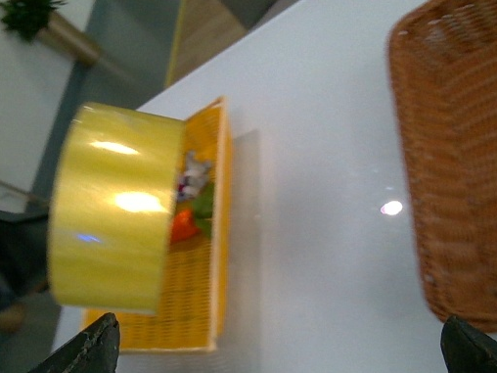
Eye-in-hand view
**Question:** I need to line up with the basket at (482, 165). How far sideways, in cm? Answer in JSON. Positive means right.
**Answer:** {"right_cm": 21}

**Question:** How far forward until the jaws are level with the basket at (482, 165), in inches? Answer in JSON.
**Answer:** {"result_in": 11}

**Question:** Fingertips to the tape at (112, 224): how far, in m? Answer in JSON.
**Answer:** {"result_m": 0.09}

